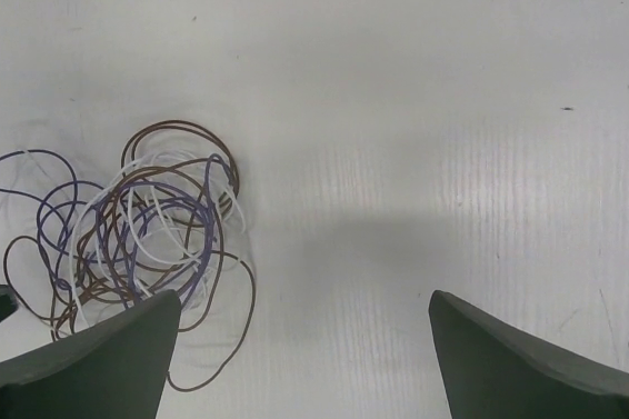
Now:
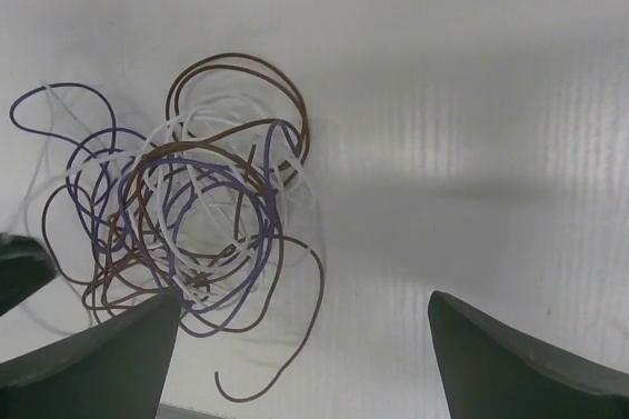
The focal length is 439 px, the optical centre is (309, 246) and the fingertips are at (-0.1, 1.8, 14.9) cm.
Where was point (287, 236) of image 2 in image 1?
[224, 254]
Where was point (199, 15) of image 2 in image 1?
[148, 92]
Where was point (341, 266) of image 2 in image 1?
[269, 277]
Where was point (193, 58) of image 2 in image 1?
[144, 124]
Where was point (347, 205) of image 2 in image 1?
[270, 228]
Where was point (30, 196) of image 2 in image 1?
out of view
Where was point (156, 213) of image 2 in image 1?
[123, 234]
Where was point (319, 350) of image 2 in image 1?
[254, 346]
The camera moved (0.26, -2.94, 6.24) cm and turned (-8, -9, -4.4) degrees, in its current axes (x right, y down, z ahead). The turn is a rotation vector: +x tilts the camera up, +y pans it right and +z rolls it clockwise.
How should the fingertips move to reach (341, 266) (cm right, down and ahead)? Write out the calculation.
In image 1: (269, 277)
Lens distortion: small
Corrected for the turn = (269, 277) rotated by (8, 9, 4.4) degrees = (338, 215)
Parallax in y = 215 - 266 = -51 px
Pixels from centre = 215 - 246 = -31 px
Depth = (focal length * move down - pixels from centre * move ahead) / parallax = (439 * (-2.94) - (-31) * 6.24) / (-51) = (-1290.66 - (-193.44)) / (-51) = -1097.22 / (-51) = 21.5 cm
Right of the camera = (x - centre x) * depth / focal length = (341 - 309) * 21.5 / 439 = 1.6 cm
Down from the camera = (y - centre y) * depth / focal length = (266 - 246) * 21.5 / 439 = 1.0 cm
From the fingertips = (right, down, depth) - fingertips = (1.6, 1.0, 21.5) - (-0.1, 1.8, 14.9) = (1.7, -0.8, 6.6) cm
Between the fingers? no
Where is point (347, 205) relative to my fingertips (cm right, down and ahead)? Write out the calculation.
In image 1: (270, 228)
Lens distortion: small
Corrected for the turn = (270, 228) rotated by (8, 9, 4.4) degrees = (343, 166)
Parallax in y = 166 - 205 = -39 px
Pixels from centre = 166 - 246 = -80 px
Depth = (focal length * move down - pixels from centre * move ahead) / parallax = (439 * (-2.94) - (-80) * 6.24) / (-39) = (-1290.66 - (-499.2)) / (-39) = -791.46 / (-39) = 20.3 cm
Right of the camera = (x - centre x) * depth / focal length = (347 - 309) * 20.3 / 439 = 1.8 cm
Down from the camera = (y - centre y) * depth / focal length = (205 - 246) * 20.3 / 439 = -1.9 cm
From the fingertips = (right, down, depth) - fingertips = (1.8, -1.9, 20.3) - (-0.1, 1.8, 14.9) = (1.9, -3.7, 5.4) cm
Between the fingers? no
